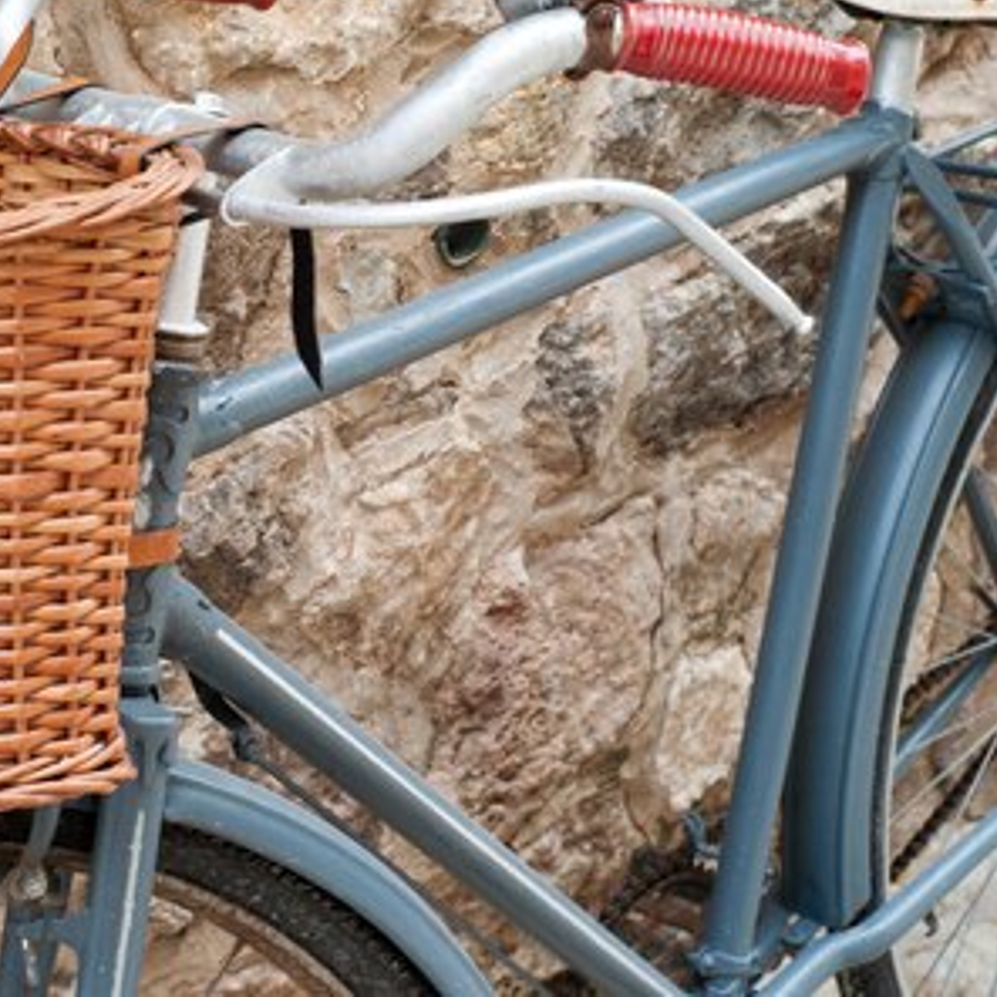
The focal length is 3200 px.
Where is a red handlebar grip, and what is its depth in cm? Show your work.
Position in the image: (742, 55)
Edge pixels: (621, 31), (870, 79)
Size in pixels = sqrt((870 - 621)**2 + (79 - 31)**2) = 254 px
True size ~ 10.9 cm
Depth = focal length * true size / size in pixels = 3200 * 10.9 / 254 = 137.3 cm
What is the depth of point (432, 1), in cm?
182.8
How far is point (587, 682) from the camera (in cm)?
207.9
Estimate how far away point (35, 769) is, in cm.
127.2
